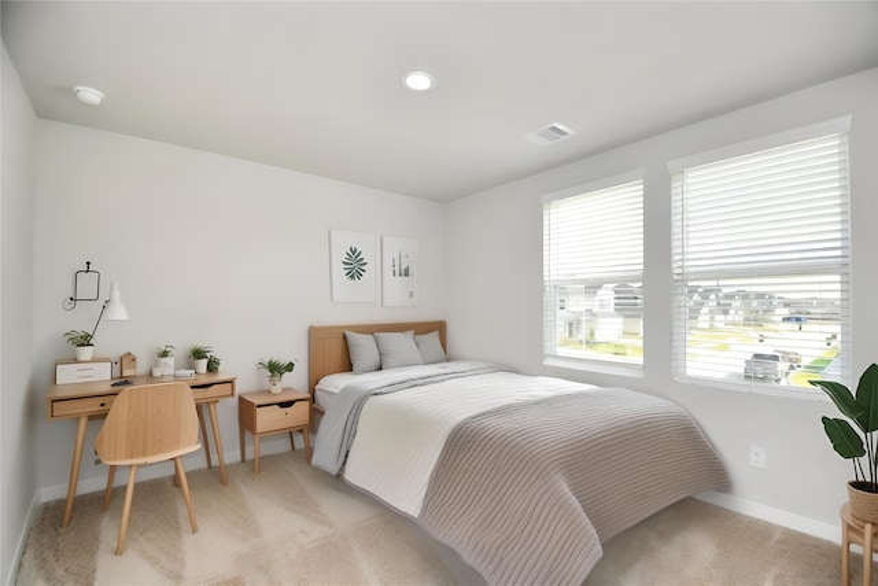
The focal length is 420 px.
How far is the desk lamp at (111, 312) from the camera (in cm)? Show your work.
Edge pixels: (117, 283), (90, 342)
Physical span ~ 40.5 cm
Span in pixels = sqrt((117 - 90)**2 + (342 - 283)**2) = 65 px
Depth = focal length * physical span / span in pixels = 420 * 40.5 / 65 = 261.7 cm
